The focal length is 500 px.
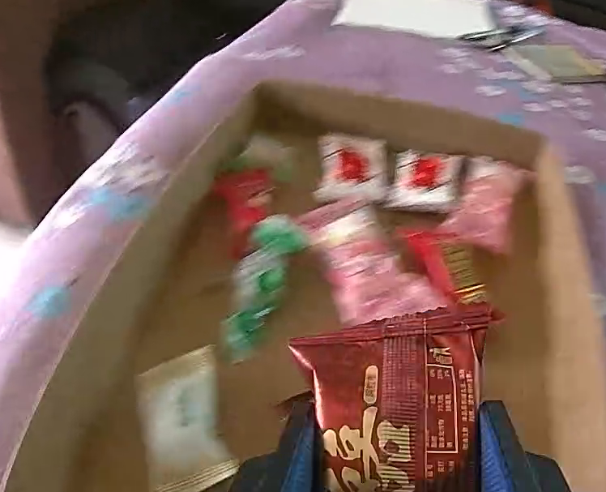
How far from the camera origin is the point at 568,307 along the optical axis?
204 mm

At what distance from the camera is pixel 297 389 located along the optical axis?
0.19 m

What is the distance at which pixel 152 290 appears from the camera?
22.3cm

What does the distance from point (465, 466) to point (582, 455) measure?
9.3 cm

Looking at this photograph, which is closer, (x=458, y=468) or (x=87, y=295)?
(x=458, y=468)

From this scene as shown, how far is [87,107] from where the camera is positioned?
1.15 metres

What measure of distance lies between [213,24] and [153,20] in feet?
0.78

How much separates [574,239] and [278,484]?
0.20 m

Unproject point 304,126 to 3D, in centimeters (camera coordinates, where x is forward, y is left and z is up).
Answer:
(32.6, 0.1, 8.0)

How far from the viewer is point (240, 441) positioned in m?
0.18

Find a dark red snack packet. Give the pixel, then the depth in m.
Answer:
(401, 443), 0.099 m

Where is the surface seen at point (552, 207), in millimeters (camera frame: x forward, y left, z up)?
(254, -139, 23)

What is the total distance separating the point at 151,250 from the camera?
0.22m

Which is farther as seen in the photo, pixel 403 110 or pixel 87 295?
pixel 403 110

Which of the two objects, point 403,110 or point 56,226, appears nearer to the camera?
point 56,226

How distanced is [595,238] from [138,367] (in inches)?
10.05

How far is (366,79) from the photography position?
387 mm

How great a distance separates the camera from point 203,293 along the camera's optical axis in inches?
9.04
